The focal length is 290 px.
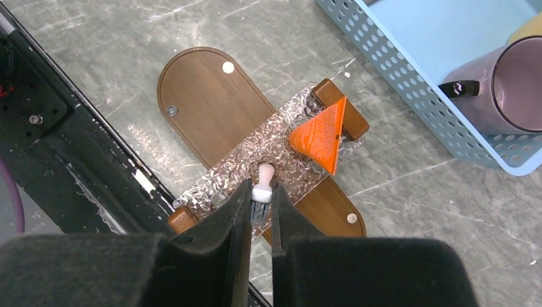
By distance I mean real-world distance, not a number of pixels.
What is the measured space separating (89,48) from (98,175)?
6.05 inches

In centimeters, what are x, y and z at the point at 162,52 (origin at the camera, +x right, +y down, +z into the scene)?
(-13.0, -12.1, 34.1)

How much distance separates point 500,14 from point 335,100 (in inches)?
10.64

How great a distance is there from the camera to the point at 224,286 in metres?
0.067

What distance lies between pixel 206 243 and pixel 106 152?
0.328 metres

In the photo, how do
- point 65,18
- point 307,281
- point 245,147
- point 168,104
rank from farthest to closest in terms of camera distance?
point 65,18 → point 168,104 → point 245,147 → point 307,281

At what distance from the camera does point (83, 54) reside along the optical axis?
341 mm

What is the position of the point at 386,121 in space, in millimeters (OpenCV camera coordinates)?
(141, -39, 344)

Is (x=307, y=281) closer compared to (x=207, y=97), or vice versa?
(x=307, y=281)

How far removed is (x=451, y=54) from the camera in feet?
1.114

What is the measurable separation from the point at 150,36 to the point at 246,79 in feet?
0.440

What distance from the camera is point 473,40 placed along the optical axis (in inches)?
13.38

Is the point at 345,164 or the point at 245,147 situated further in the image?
the point at 345,164

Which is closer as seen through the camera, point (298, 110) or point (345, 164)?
point (298, 110)

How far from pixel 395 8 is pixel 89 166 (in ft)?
1.356

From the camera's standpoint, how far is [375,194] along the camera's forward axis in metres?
0.347

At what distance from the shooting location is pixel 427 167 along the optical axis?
0.346 meters

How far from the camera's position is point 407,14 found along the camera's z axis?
1.108ft

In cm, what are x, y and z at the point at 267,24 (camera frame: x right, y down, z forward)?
(-0.5, -15.5, 34.1)

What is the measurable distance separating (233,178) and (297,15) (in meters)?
0.216

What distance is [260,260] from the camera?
0.348 m

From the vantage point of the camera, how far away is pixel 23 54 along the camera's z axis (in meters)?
0.335

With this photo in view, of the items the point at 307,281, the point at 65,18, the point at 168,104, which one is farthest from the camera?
the point at 65,18
